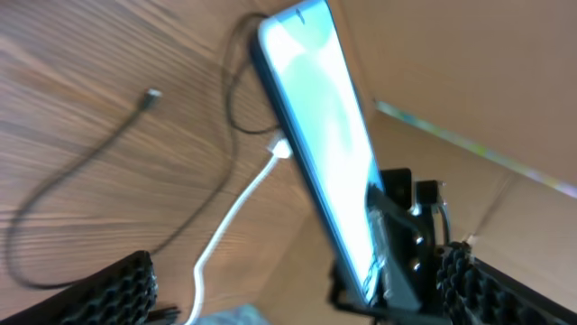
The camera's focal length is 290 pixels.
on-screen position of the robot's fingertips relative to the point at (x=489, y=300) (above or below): above
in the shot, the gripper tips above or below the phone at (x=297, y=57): below
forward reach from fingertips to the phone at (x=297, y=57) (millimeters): 60
